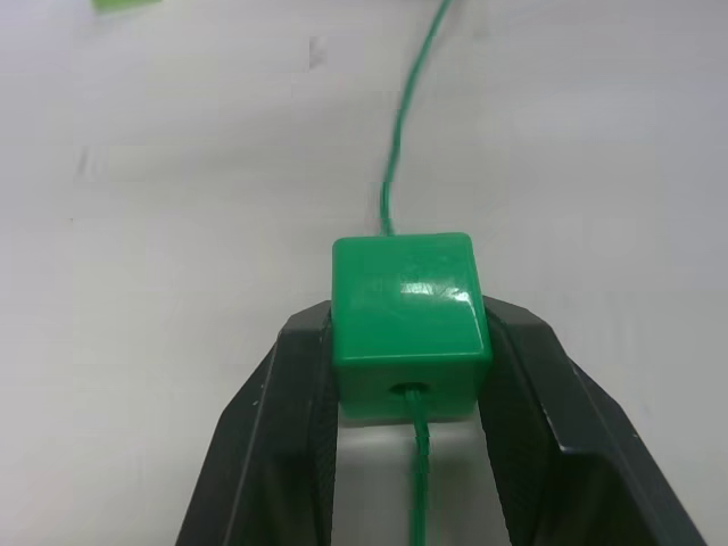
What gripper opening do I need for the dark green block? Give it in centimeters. 2.6
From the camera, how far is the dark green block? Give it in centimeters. 7.9
